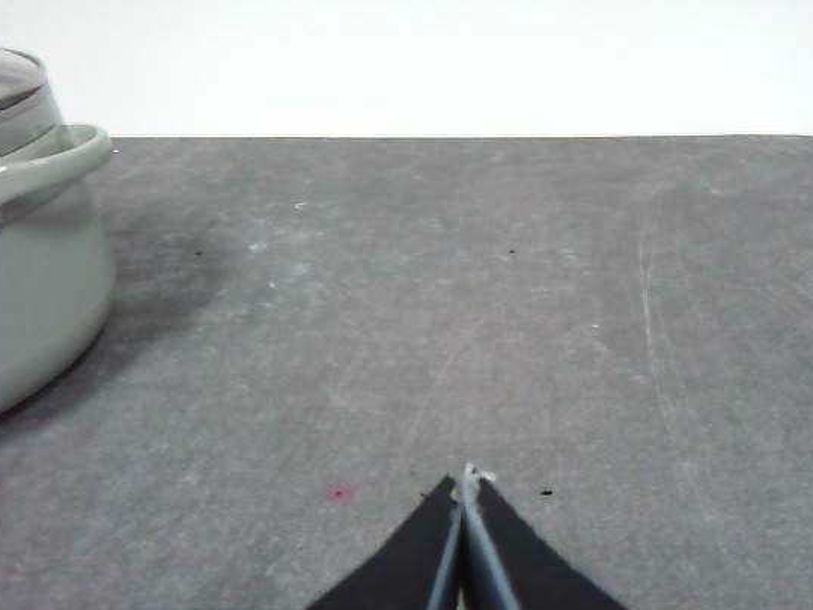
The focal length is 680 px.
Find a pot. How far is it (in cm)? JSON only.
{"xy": [45, 262], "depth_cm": 30.9}
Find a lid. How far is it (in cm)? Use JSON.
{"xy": [12, 76], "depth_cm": 31.6}
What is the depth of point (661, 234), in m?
0.517
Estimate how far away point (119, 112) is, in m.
0.709
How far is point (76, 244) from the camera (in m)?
0.329
